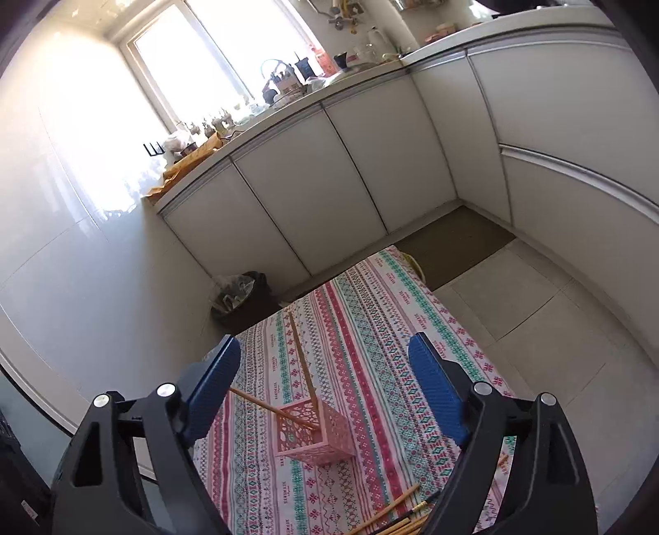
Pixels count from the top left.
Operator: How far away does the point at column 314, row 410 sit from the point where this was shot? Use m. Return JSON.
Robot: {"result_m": 0.293}
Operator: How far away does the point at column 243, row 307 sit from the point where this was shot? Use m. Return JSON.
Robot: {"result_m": 0.898}
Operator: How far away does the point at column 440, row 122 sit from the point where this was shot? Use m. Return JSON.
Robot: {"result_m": 0.827}
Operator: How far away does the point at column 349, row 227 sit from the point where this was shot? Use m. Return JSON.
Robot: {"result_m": 1.088}
